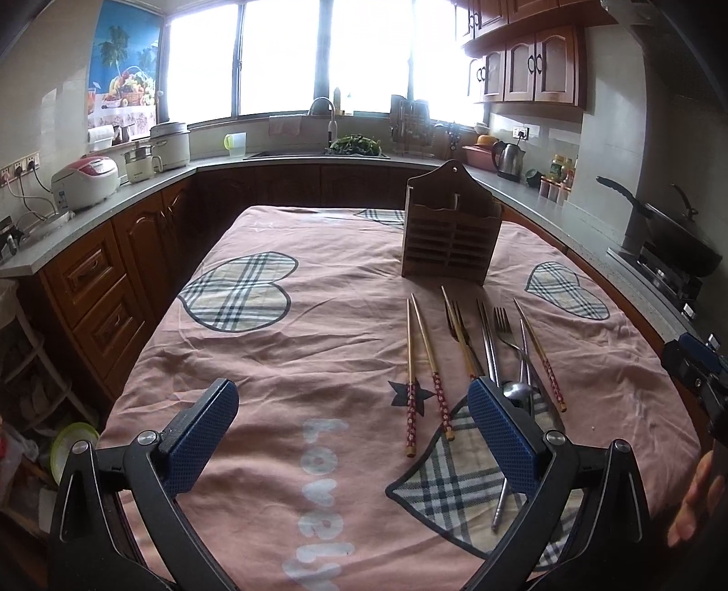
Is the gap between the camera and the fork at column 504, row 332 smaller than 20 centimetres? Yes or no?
no

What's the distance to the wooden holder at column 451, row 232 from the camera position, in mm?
388 millimetres

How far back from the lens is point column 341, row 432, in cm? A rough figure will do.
21 centimetres

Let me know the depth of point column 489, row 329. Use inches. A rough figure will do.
13 inches

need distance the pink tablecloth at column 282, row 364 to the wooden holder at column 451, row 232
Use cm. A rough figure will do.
30 centimetres

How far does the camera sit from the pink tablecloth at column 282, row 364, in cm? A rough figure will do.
27 centimetres

